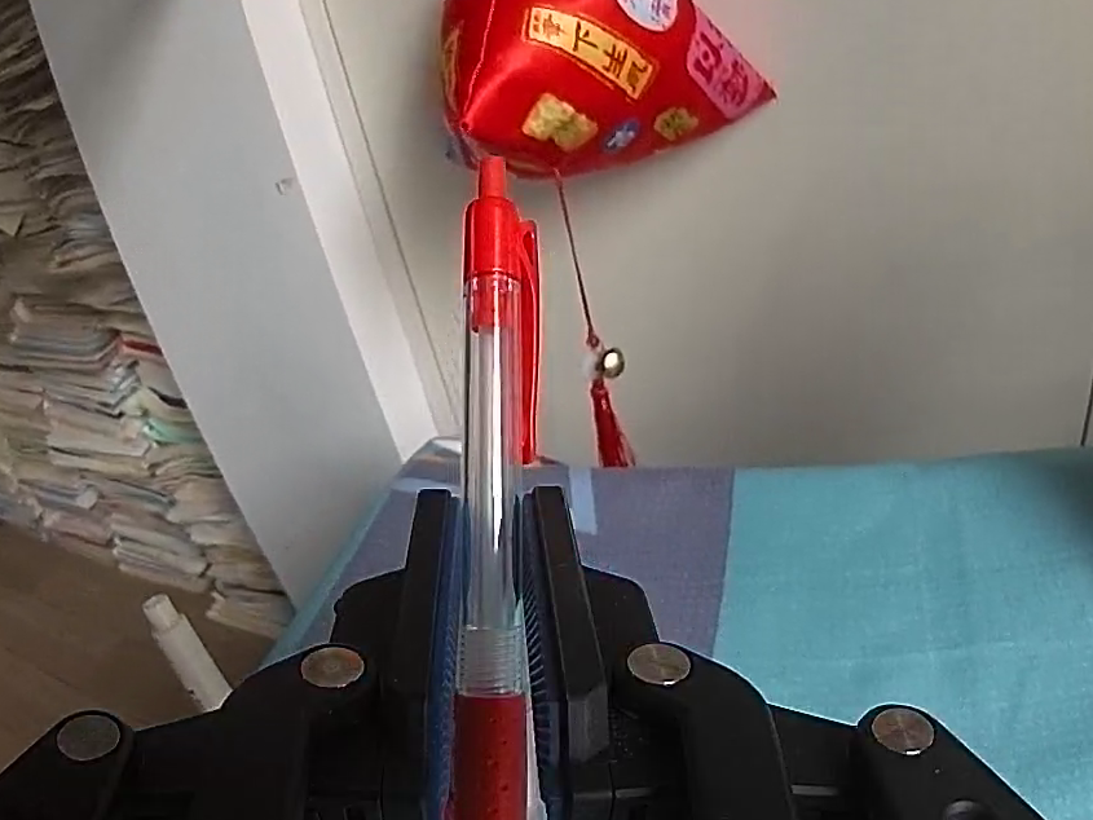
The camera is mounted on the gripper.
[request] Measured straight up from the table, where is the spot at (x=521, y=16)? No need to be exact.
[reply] approx. 0.20 m
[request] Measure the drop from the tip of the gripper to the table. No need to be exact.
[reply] approx. 0.15 m
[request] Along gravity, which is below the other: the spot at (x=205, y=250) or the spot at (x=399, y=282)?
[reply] the spot at (x=399, y=282)
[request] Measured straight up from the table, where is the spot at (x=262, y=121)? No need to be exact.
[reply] approx. 0.16 m
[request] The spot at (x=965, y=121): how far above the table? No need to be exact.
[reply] approx. 0.09 m
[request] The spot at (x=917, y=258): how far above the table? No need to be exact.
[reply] approx. 0.00 m
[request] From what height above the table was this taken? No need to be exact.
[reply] approx. 0.24 m
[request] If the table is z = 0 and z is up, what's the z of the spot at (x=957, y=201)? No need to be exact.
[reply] approx. 0.04 m
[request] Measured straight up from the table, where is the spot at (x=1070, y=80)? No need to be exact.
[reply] approx. 0.11 m
